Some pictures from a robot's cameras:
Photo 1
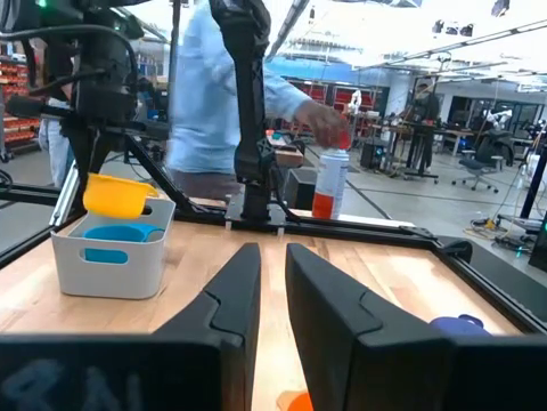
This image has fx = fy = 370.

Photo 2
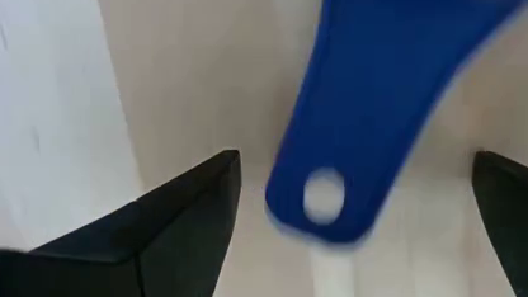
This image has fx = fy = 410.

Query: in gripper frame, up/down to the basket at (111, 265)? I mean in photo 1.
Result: 167 millimeters down.
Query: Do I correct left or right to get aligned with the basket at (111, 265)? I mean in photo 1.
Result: Left.
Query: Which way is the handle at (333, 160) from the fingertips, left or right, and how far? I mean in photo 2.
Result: 5 millimeters left.
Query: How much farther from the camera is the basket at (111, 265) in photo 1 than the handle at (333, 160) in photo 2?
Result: 318 millimeters.
